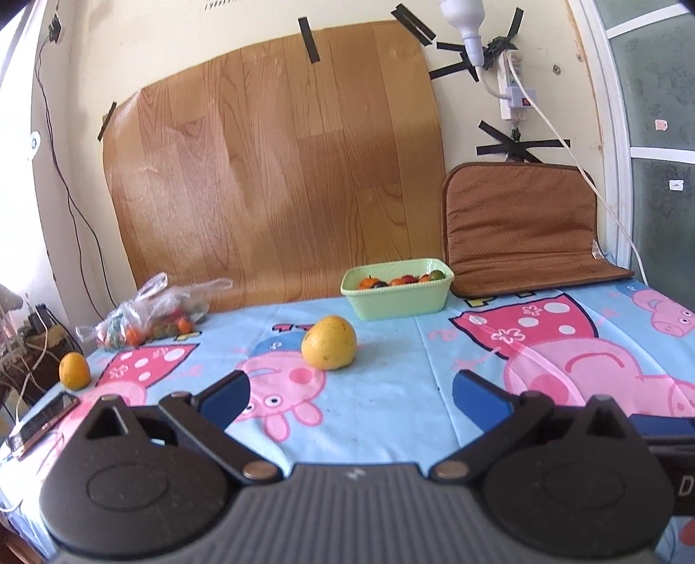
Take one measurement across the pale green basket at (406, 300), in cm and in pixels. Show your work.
True span ≈ 15.3 cm
Edge pixels: (345, 296), (451, 283)
Span in the image = sqrt((451 - 345)^2 + (296 - 283)^2) = 107 px
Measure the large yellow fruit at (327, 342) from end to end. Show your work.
True span ≈ 6.0 cm
Edge pixels: (302, 342), (356, 342)
Span in the image = 356 - 302 = 54 px
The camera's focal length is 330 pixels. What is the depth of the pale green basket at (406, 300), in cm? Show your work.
Depth = focal length * true span / span in the image = 330 * 15.3 / 107 = 47.2 cm
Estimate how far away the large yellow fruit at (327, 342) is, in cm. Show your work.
Depth = focal length * true span / span in the image = 330 * 6.0 / 54 = 36.7 cm
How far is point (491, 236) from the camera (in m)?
0.60
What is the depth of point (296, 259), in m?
0.65
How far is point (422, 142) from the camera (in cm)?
53.4
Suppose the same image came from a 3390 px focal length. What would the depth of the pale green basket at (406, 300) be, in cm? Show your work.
Depth = focal length * true span / span in the image = 3390 * 15.3 / 107 = 484.7 cm
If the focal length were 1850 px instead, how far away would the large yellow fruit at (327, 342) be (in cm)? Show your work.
Depth = focal length * true span / span in the image = 1850 * 6.0 / 54 = 205.6 cm
